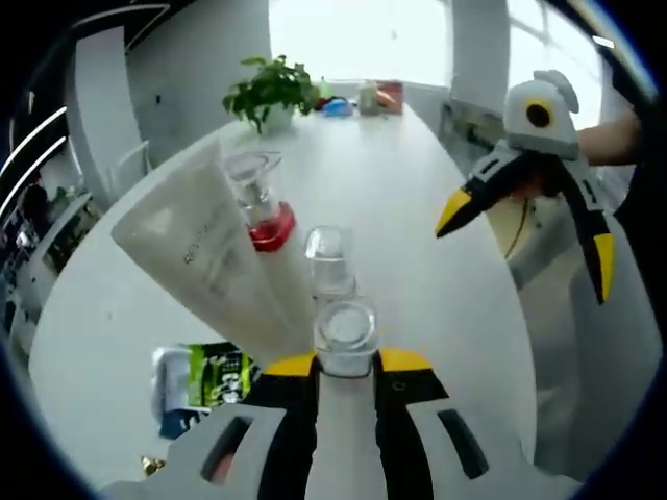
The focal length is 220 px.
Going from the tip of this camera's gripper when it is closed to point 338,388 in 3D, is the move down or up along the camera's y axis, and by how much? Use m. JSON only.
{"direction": "down", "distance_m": 0.073}

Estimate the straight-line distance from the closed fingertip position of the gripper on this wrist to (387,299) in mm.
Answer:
124

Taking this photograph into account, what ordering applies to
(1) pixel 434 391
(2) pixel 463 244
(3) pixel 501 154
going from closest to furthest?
(1) pixel 434 391 < (3) pixel 501 154 < (2) pixel 463 244

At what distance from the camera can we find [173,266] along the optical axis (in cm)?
5.9

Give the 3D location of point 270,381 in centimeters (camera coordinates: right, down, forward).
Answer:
(-2.7, 5.3, 7.4)

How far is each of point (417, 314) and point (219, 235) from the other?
0.20 m

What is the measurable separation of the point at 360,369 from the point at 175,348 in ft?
0.76

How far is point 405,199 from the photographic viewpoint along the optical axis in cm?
37.3

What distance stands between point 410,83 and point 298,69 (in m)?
1.47

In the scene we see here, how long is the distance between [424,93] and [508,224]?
1.47 m

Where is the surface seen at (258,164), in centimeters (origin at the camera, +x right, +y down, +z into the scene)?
(-4.6, -4.9, 11.5)

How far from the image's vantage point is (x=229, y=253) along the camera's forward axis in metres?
0.09

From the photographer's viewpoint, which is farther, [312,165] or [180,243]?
[312,165]

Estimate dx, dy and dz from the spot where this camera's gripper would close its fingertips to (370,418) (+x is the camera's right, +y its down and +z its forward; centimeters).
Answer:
(3.0, 9.4, 2.3)

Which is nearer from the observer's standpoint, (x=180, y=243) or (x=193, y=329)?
(x=180, y=243)

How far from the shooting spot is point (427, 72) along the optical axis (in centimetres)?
151.8

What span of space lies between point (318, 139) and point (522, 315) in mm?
703

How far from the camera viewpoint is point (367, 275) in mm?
259

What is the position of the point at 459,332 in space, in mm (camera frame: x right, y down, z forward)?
(127, 88, 198)

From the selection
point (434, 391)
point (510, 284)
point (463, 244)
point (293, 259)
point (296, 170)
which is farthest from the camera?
point (296, 170)

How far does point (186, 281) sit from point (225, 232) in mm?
30

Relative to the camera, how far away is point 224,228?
0.284ft

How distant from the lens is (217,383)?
6.45 inches

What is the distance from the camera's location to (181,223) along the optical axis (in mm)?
63

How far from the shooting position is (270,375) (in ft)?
0.26

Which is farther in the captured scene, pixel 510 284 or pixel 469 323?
pixel 510 284

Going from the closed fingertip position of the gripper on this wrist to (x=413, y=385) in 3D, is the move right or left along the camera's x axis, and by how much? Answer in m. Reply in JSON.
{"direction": "right", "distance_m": 0.029}
